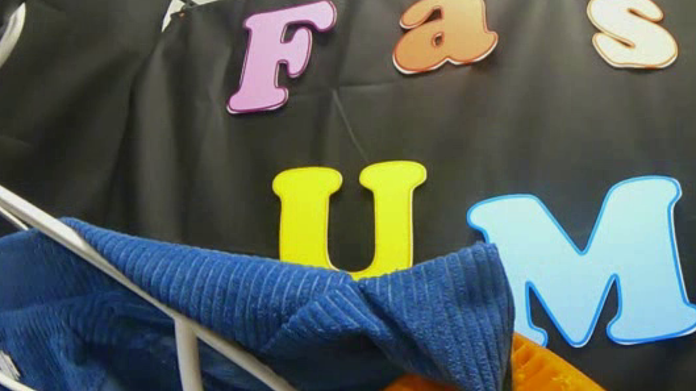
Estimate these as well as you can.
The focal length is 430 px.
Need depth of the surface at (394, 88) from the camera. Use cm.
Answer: 82.5 centimeters
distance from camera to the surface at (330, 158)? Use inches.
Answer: 32.8 inches
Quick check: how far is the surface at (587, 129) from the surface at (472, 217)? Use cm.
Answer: 26.9 centimeters
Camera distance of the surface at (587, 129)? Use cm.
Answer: 63.2 centimeters
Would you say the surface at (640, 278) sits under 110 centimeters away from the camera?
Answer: Yes
